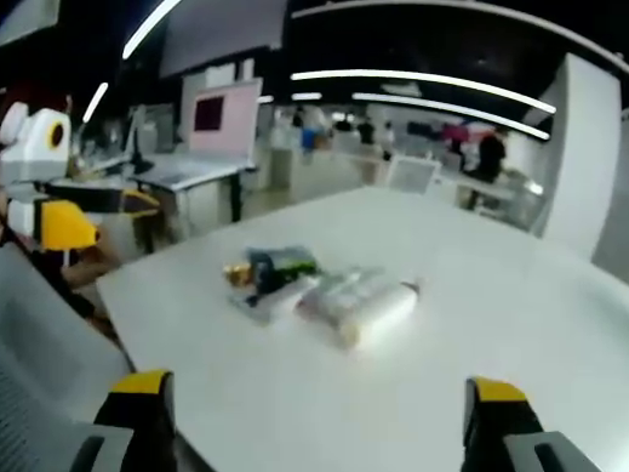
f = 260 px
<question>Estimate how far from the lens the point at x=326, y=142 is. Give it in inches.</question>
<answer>117.0 in.</answer>
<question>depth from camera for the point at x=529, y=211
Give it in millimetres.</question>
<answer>1591 mm.</answer>
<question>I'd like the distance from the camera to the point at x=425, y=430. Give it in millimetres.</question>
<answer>175 mm.</answer>
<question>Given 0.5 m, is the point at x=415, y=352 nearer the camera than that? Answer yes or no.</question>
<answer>Yes.</answer>
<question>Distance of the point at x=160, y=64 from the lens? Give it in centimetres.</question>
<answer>65.7 cm.</answer>
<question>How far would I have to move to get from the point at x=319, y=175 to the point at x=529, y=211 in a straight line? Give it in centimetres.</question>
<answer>217.3 cm.</answer>
